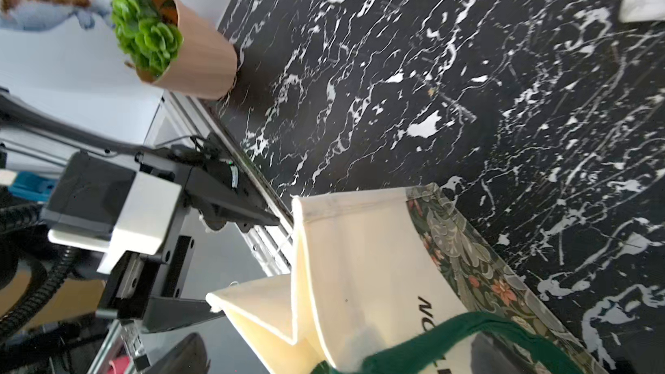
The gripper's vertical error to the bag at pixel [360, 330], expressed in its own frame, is 0.03 m down.
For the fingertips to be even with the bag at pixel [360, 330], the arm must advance 0.03 m.
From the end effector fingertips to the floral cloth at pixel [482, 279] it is 0.21 m.
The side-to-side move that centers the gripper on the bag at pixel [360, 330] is 0.01 m right.
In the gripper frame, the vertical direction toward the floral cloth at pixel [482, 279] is down.
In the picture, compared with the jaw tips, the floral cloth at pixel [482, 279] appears higher.
